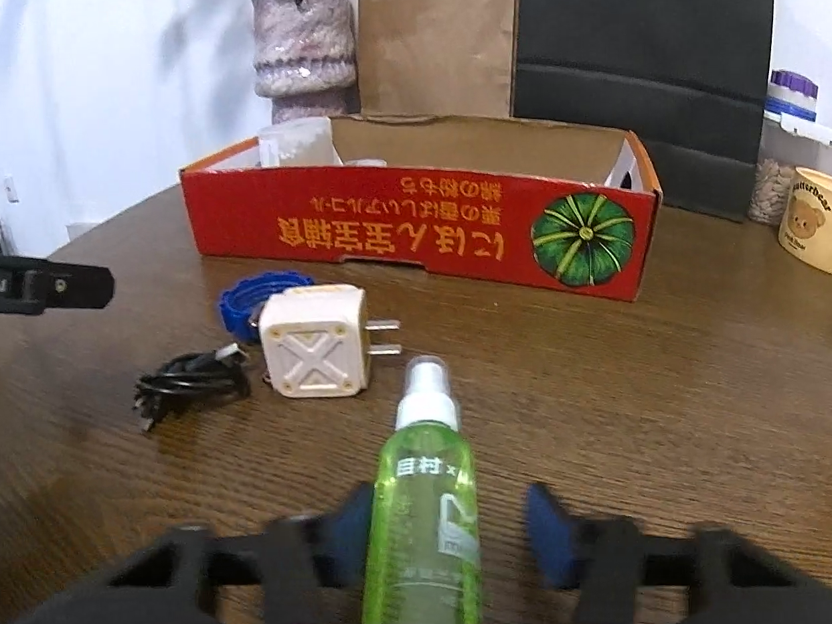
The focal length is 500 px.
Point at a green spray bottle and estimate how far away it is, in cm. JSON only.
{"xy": [423, 562], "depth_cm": 10.9}
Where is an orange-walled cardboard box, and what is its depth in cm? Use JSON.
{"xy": [535, 203], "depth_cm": 26.2}
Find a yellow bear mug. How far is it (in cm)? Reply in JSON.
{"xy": [828, 227], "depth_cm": 33.1}
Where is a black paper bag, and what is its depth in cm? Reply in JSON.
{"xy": [646, 9], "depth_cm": 34.9}
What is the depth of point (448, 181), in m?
0.266
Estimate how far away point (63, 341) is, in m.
0.259
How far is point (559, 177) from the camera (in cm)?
45.9
